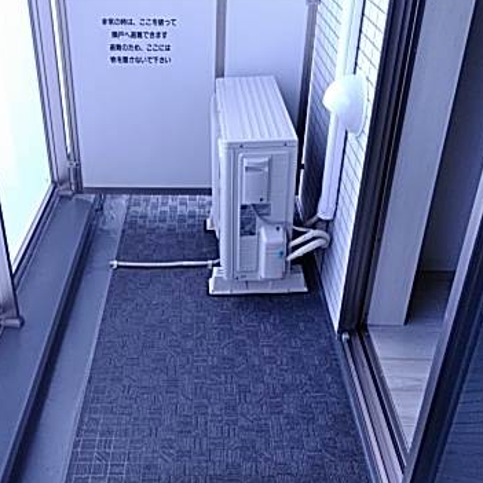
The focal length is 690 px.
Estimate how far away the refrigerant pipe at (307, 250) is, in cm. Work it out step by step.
Edges: (286, 258), (328, 241)
Real size ≈ 16.9 cm
Apparent size = sqrt((328 - 286)^2 + (258 - 241)^2) = 45 px
Depth = focal length * real size / apparent size = 690 * 16.9 / 45 = 259.1 cm
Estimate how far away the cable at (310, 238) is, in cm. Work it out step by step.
Edges: (291, 240), (330, 240)
Real size ≈ 14.3 cm
Apparent size = 330 - 291 = 39 px
Depth = focal length * real size / apparent size = 690 * 14.3 / 39 = 253.0 cm
